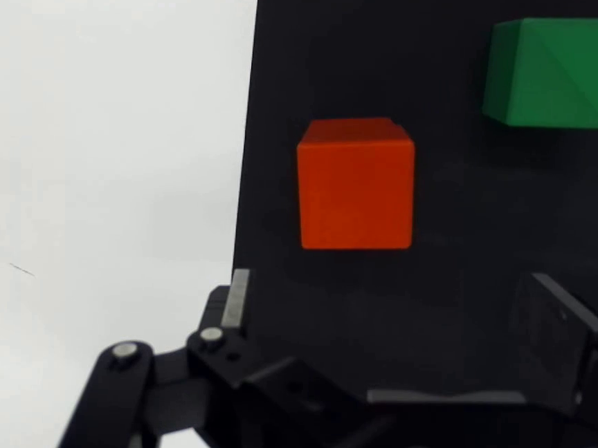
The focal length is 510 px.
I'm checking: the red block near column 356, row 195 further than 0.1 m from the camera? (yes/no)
Yes.

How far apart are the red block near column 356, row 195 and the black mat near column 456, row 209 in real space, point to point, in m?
0.13 m.

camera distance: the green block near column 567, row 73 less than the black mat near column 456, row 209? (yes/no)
Yes.

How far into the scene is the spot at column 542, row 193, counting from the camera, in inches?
13 in.

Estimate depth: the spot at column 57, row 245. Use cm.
38 cm.

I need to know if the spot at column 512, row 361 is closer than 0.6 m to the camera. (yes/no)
Yes.

